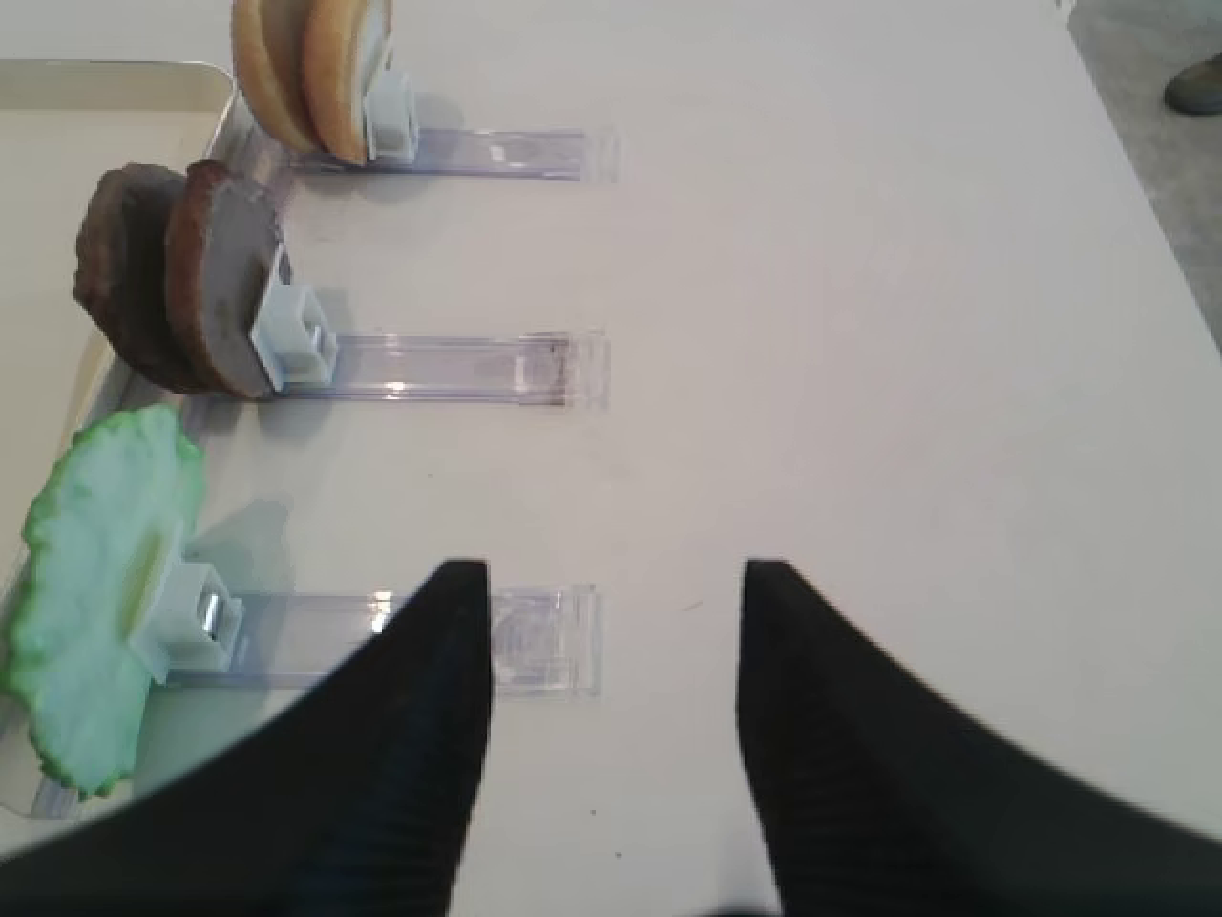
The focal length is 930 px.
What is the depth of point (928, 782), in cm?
7.0
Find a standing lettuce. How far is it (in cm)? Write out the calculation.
Position in the image: (96, 575)
Opposite edges: (59, 783), (133, 410)
Size in the image = sqrt((133 - 59)^2 + (783 - 410)^2) = 380 px
True size: about 10.1 cm
Distance from the camera = focal length * true size / size in the image = 930 * 10.1 / 380 = 24.7 cm
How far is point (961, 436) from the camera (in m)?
0.372
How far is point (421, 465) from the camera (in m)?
0.351
